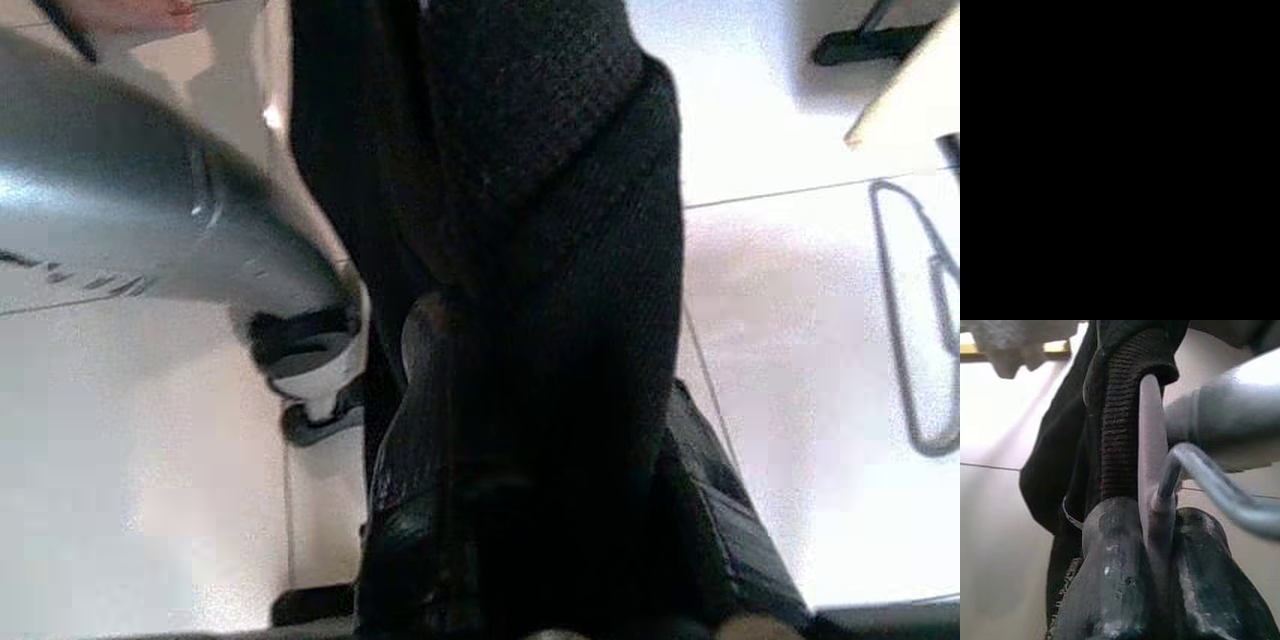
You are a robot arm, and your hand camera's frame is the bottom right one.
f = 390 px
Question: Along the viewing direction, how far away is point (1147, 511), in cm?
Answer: ~7.8 cm

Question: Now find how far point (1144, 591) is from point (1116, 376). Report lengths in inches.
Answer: ~2.8 in

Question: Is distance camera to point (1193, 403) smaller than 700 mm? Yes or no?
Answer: Yes

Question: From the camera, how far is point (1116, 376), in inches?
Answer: ~4.5 in

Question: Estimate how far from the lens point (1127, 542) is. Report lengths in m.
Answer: ~0.071 m

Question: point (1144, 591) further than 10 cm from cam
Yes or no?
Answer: No

